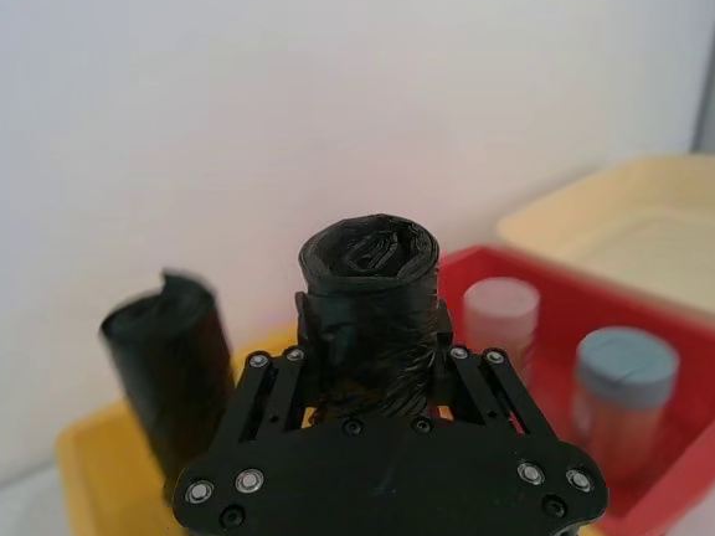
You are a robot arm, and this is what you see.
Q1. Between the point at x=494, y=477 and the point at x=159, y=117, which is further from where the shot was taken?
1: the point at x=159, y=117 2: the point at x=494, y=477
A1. 1

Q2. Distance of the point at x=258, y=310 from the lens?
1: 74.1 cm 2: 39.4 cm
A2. 2

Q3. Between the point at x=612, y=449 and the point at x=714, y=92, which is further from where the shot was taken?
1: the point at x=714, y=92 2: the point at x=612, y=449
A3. 1

